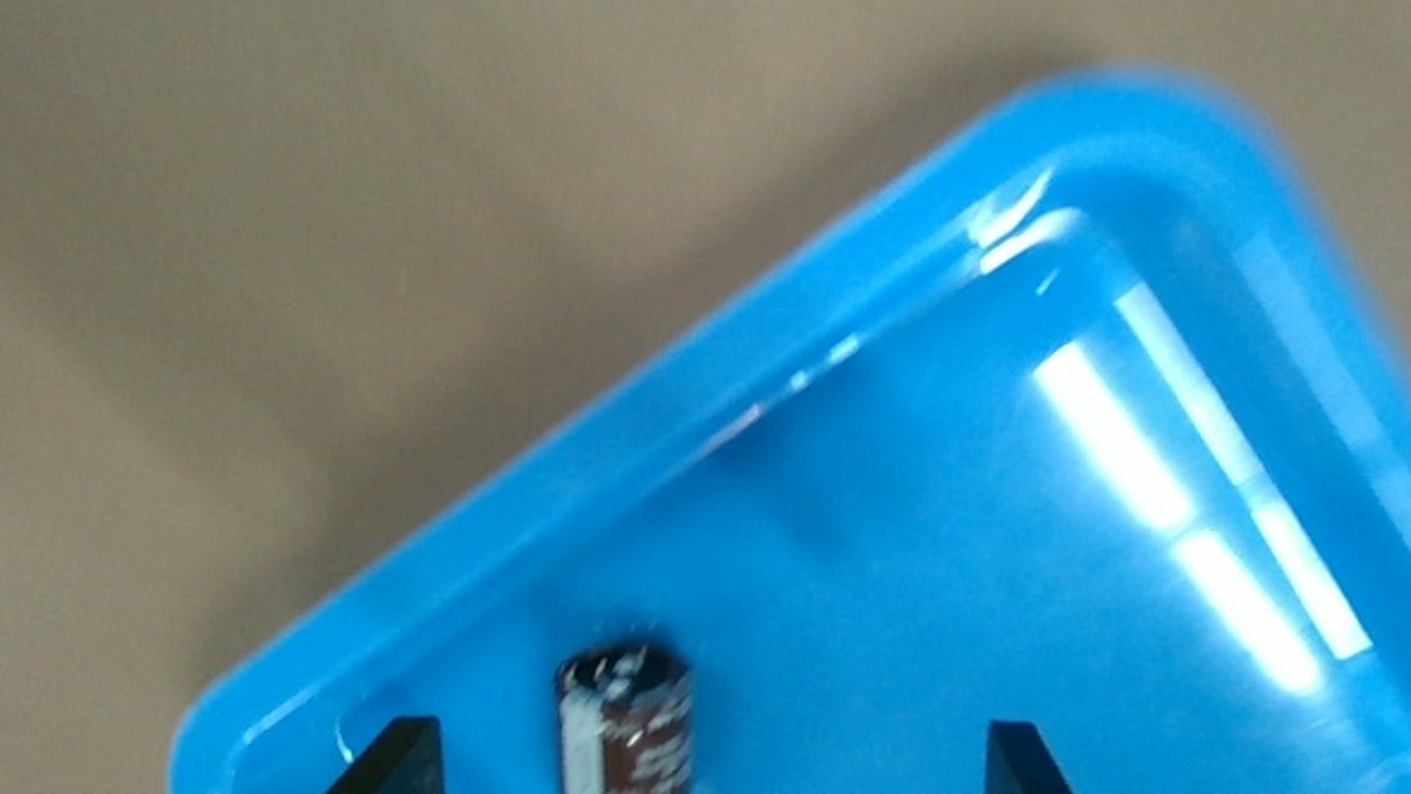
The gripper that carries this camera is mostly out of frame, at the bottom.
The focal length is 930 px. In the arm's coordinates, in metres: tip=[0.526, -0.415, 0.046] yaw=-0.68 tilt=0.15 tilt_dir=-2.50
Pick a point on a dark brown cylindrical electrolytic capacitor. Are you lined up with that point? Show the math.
Dark brown cylindrical electrolytic capacitor: at (625, 697)
Going straight down, the gripper lands at: (735, 645)
Error right in the picture ≈ -0.023 m
Error up in the picture ≈ -0.007 m
Picture right, in the arm's axes = (cos(yaw), sin(yaw)) = (cos(-0.68), sin(-0.68)) = (0.778, -0.629)
Picture up, in the arm's axes = (-sin(yaw), cos(yaw)) = (0.629, 0.778)
Move = error right × picture right + error up × picture up = -0.023 × (0.778, -0.629) + (-0.007) × (0.629, 0.778) = (-0.022, 0.009) m
Target = tip + move = (0.526, -0.415) + (-0.022, 0.009) = (0.504, -0.406) m
Distance to move = √((-0.022)² + 0.009²) = 0.024 m
Lined up (within 0.02 m)? 0.024 ≥ 0.02, so no
